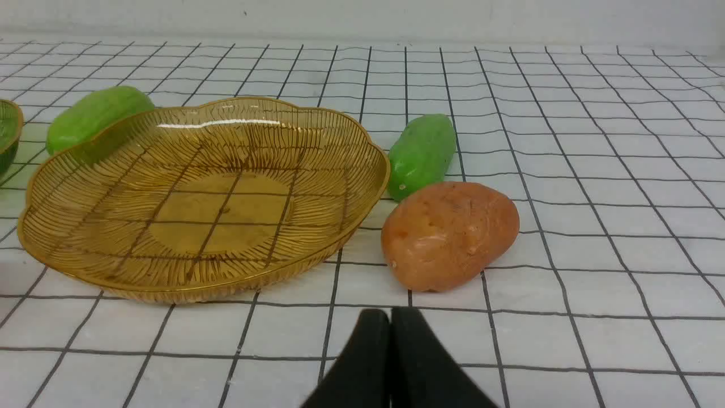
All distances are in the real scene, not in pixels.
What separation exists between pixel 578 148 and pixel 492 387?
0.298 m

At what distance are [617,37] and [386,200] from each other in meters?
0.522

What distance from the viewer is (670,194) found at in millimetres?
425

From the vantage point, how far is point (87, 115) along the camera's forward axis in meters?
0.435

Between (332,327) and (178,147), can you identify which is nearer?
(332,327)

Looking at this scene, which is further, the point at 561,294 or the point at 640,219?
the point at 640,219

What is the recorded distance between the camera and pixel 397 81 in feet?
2.077

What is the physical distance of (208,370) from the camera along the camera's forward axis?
0.280 metres

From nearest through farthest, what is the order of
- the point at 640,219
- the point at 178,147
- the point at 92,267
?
the point at 92,267
the point at 640,219
the point at 178,147

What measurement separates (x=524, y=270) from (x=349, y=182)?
6.13 inches

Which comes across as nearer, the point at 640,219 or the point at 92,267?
the point at 92,267

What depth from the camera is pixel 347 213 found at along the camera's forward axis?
0.388m

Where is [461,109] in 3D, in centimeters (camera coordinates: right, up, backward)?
(9.6, 11.3, -56.2)

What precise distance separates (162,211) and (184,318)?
0.121 metres

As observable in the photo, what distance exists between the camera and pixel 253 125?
466 millimetres

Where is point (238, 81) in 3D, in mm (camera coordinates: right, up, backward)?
(-167, 162, -637)

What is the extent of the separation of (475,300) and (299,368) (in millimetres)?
116

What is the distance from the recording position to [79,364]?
28.5cm

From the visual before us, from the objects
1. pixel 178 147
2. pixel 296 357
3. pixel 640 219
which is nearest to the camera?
pixel 296 357

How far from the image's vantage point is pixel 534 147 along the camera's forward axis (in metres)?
0.491

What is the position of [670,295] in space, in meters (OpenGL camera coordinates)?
(0.188, -0.052, -0.328)

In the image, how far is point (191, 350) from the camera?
0.292 m

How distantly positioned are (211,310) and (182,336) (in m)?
0.024
